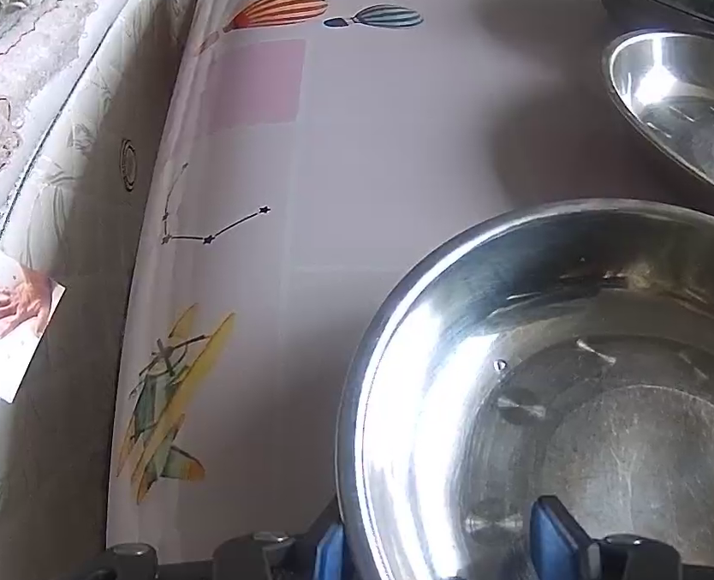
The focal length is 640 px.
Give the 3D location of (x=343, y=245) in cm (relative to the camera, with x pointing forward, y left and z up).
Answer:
(24.4, 0.5, 1.7)

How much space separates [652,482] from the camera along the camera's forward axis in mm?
169

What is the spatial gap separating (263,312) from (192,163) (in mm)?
112

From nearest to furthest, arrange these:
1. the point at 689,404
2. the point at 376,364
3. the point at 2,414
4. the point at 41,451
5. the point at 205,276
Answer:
the point at 376,364
the point at 689,404
the point at 205,276
the point at 2,414
the point at 41,451

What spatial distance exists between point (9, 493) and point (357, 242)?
0.20 meters

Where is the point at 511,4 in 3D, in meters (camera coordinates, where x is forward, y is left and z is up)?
(0.417, -0.103, 0.207)

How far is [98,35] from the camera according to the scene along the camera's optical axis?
400 mm

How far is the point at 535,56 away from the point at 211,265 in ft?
0.78

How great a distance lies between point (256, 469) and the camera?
0.18 meters

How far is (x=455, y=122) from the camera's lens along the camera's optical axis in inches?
11.96

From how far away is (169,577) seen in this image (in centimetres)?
8.8

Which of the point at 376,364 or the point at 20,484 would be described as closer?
the point at 376,364

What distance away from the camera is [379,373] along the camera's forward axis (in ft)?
0.51

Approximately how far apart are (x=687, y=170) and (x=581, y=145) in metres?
0.08

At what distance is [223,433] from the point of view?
19.1 cm

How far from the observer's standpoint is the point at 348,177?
27.3 cm

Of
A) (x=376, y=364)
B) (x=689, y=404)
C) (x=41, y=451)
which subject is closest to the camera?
(x=376, y=364)

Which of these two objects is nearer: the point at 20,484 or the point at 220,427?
the point at 220,427

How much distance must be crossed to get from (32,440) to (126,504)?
0.14 m

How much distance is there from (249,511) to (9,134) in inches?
7.74

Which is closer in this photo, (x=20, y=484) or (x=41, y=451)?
(x=20, y=484)

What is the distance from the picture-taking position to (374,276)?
0.23 m

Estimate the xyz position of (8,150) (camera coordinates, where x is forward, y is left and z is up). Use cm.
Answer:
(24.9, 15.5, 6.5)
